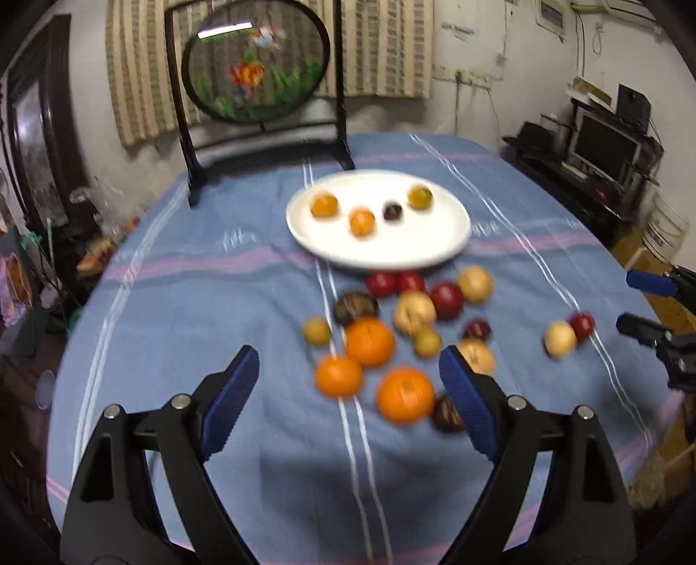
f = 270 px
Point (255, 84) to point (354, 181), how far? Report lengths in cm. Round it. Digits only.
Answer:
29
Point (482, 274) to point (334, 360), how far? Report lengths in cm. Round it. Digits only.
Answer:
19
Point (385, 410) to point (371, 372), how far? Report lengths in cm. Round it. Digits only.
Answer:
5
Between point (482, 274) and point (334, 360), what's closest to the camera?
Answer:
point (334, 360)
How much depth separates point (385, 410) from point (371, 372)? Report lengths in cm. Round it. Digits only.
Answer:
5
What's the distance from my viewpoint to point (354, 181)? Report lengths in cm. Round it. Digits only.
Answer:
44
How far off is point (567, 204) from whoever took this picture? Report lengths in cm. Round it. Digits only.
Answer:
80
